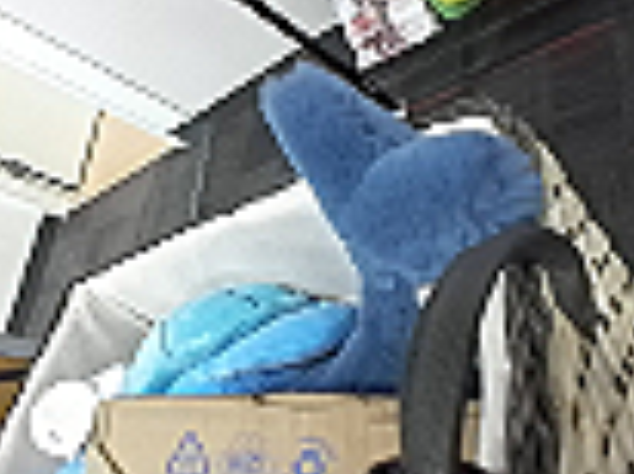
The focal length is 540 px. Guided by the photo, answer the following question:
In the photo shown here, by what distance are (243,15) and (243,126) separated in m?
0.48

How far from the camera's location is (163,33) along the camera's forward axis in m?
1.68

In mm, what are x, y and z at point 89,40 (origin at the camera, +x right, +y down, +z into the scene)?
(-728, -631, 1720)

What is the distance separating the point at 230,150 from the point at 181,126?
0.30m

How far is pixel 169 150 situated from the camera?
2.42m

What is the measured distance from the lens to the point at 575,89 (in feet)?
3.39

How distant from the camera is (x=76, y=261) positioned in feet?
9.26

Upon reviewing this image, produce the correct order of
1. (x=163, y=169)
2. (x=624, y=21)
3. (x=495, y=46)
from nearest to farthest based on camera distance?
(x=624, y=21), (x=495, y=46), (x=163, y=169)

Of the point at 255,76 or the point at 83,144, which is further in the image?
the point at 83,144

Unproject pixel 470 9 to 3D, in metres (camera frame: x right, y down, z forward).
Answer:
(0.292, -0.433, 1.005)

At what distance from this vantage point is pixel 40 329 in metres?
2.84

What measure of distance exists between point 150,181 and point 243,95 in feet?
2.50

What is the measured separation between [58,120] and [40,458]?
3058mm

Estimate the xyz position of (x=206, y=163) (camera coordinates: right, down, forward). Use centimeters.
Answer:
(-43.3, -29.0, 211.0)

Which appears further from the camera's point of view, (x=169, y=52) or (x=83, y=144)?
(x=83, y=144)

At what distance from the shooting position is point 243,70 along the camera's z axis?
1.81 meters

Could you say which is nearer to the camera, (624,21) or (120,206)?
(624,21)

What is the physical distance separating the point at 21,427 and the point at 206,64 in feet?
5.23

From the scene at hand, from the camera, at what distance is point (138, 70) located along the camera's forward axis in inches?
72.77

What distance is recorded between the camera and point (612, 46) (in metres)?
1.00

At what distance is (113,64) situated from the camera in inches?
71.64

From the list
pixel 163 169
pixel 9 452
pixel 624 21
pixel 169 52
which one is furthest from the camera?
pixel 163 169

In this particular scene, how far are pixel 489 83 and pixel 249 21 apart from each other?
2.559 feet
